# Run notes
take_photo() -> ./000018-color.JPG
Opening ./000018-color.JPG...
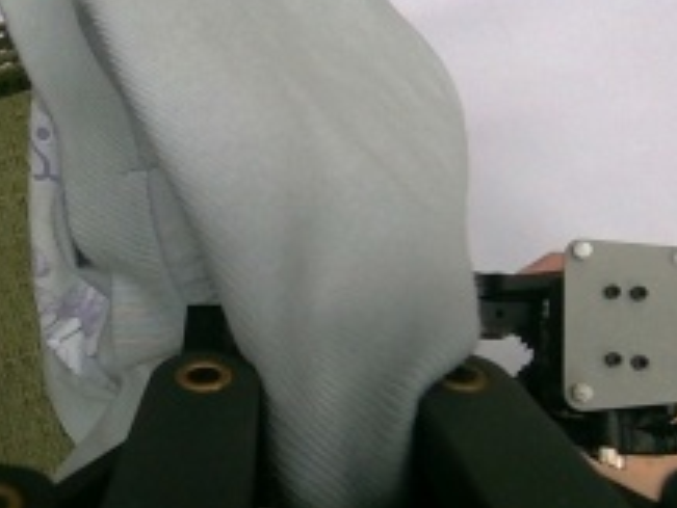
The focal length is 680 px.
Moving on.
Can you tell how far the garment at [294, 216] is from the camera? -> 0.082 meters from the camera.
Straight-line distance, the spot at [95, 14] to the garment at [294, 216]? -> That's roughly 0.036 meters.
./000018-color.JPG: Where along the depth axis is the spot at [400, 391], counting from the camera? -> Somewhere near 0.079 meters.
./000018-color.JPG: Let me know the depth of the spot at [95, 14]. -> Approximately 0.081 meters.
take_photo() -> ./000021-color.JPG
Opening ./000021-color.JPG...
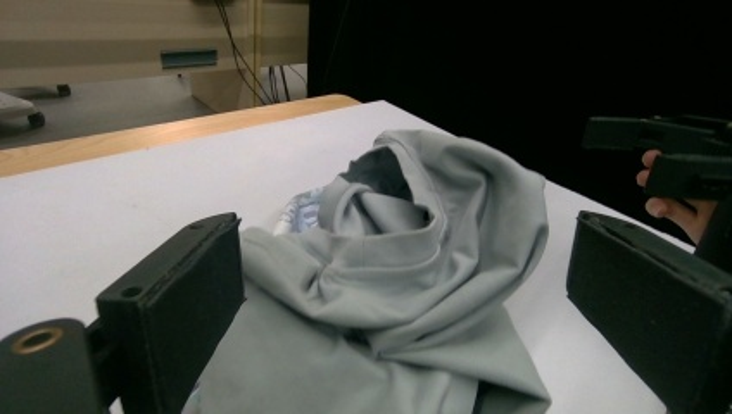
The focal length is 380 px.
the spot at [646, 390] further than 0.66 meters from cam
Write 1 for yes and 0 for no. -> 0
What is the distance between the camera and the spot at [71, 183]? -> The spot at [71, 183] sits about 0.342 meters away.
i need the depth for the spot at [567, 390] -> It's 0.253 meters away.
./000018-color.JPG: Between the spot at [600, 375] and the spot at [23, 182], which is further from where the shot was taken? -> The spot at [23, 182], I'd say.
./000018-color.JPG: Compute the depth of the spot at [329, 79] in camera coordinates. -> I'd estimate 0.093 meters.
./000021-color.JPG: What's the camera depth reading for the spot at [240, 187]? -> Estimated at 0.385 meters.
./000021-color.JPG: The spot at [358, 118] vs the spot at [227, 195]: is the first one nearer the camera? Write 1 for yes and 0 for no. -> 0
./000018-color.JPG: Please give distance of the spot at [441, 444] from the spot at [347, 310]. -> Best guess: 0.018 meters.
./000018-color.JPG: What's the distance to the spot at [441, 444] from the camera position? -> Looks like 0.071 meters.
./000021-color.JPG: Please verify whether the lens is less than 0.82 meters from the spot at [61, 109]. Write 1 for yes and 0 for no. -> 0
